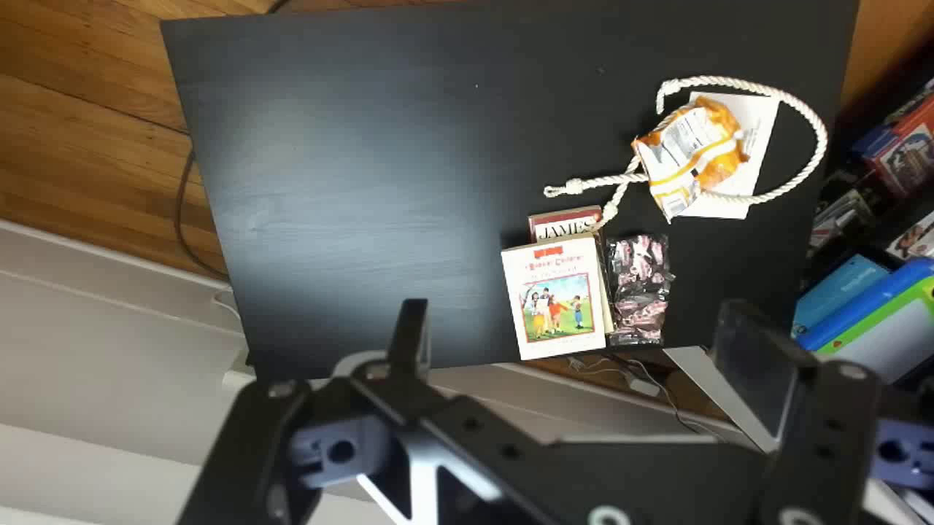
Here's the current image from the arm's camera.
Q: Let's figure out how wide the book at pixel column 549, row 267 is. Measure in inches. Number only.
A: 5.4
